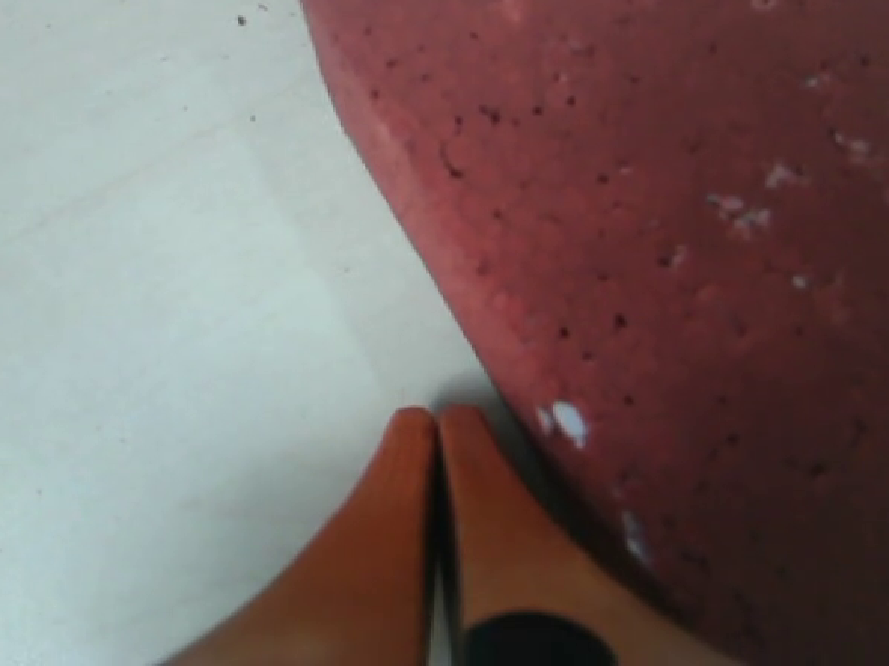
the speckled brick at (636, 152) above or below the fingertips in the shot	Above.
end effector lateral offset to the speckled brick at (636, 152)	Right by 2.5 cm.
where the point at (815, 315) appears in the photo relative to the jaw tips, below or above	Above.
